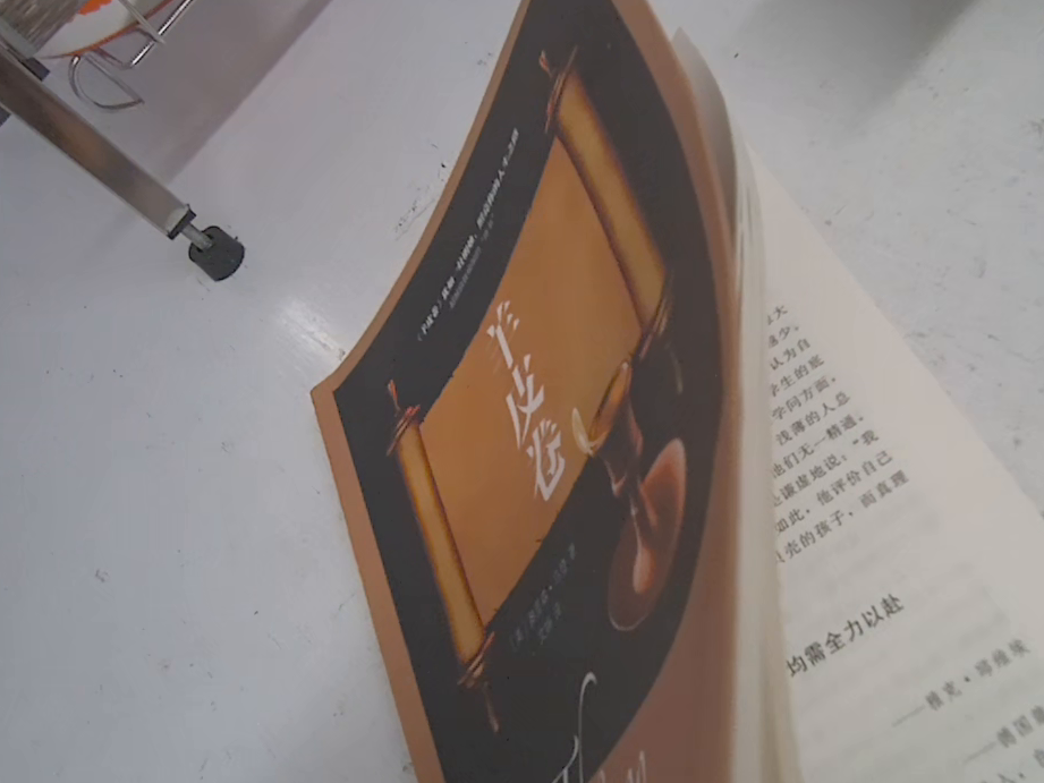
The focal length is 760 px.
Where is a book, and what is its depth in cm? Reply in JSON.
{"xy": [935, 689], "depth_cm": 15.2}
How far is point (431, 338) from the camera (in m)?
0.230
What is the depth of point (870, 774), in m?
0.150
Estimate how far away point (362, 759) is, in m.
0.193
